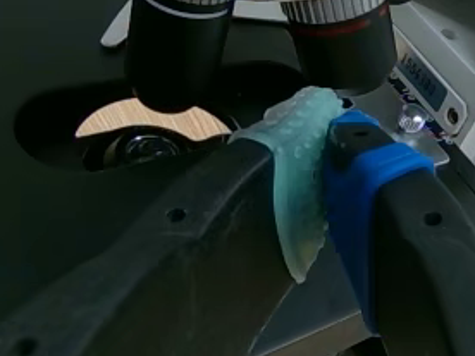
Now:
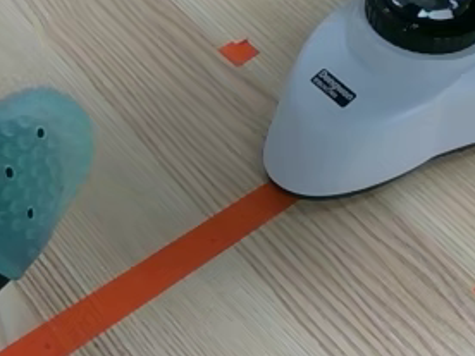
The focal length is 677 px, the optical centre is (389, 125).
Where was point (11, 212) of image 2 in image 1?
on the gripper
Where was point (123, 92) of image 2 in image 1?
out of view
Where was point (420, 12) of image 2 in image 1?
hidden
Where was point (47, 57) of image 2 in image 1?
out of view
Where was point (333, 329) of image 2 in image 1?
out of view
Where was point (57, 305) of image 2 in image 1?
out of view
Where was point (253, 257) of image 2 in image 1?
out of view
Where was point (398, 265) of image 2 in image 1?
out of view
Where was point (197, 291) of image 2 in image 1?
out of view
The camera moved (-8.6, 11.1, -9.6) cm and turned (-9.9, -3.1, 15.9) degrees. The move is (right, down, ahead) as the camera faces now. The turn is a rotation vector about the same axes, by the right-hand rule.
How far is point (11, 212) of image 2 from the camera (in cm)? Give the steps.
In image 1: it moves with the camera, so can't triangulate
Depth by eye ≈ 9.7 cm
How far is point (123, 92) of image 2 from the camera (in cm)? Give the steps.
In image 1: out of view, so can't triangulate
Depth by eye ≈ 38.8 cm
